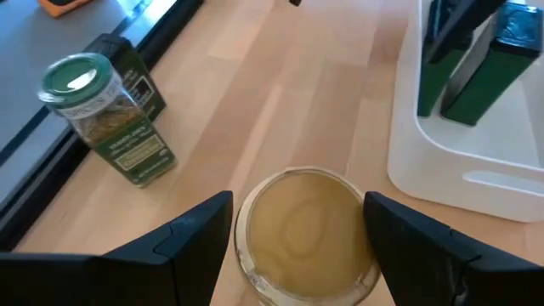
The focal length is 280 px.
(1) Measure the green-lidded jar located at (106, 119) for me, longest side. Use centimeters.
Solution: approximately 11.1 centimeters
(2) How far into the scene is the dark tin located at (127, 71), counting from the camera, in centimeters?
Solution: approximately 23.3 centimeters
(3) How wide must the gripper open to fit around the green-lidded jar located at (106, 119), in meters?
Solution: approximately 0.041 meters
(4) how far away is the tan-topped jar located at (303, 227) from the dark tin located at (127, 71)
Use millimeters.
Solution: approximately 211 millimeters
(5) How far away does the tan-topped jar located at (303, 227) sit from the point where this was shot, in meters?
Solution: approximately 0.108 meters
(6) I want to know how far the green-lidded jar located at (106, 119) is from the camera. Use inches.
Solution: approximately 6.9 inches
